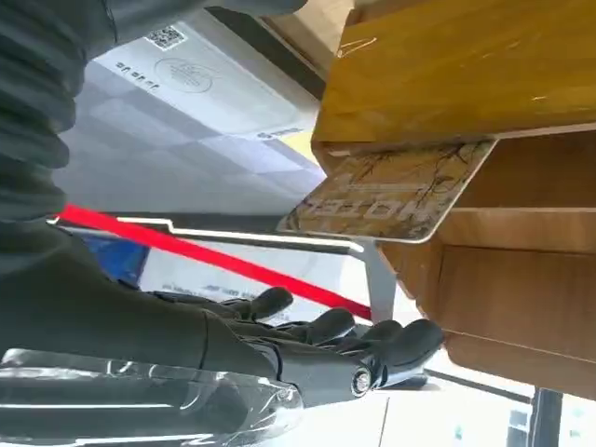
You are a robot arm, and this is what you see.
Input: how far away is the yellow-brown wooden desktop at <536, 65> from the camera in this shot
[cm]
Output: 10.5 cm
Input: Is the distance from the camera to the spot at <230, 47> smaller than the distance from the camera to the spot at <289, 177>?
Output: yes
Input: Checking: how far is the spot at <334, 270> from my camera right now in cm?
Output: 285.8 cm
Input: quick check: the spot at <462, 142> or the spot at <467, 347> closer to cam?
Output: the spot at <462, 142>
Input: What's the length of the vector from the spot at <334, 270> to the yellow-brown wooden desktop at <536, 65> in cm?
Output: 278.6 cm
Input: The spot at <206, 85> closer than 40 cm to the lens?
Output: yes
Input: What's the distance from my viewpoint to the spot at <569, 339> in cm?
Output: 18.0 cm
